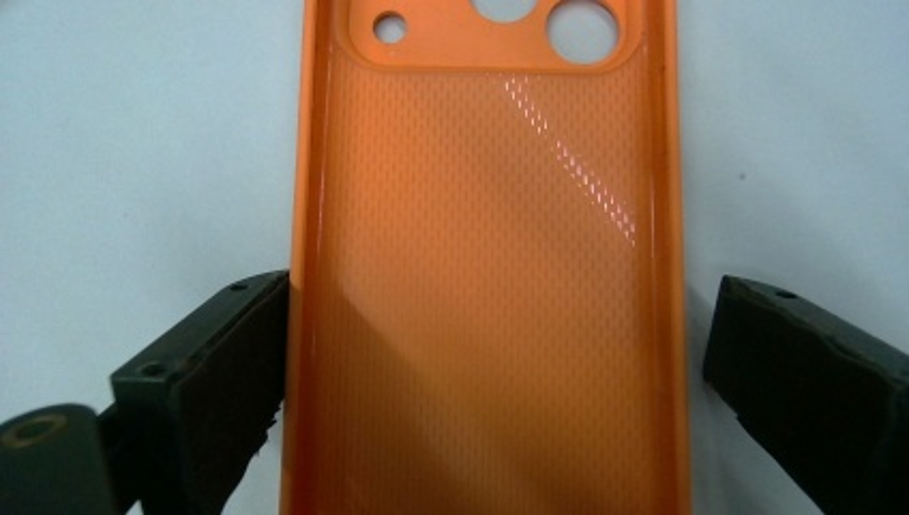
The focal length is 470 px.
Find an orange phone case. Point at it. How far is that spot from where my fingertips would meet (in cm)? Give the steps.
Where the fingertips would meet: at (491, 284), depth: about 11.2 cm
Orange phone case: at (487, 280), depth: about 8.6 cm
Ahead = object depth - fingertip depth = 8.6 - 11.2 = -2.6 cm
Right of the fingertips: about -0.3 cm
Down from the fingertips: about -0.2 cm
Straight-line distance = sqrt(ahead^2 + right^2 + down^2) = sqrt((-2.6)^2 + (-0.3)^2 + (-0.2)^2) = 2.6 cm
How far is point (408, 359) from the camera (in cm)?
8.5
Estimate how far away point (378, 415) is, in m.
0.09
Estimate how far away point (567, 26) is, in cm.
10.4
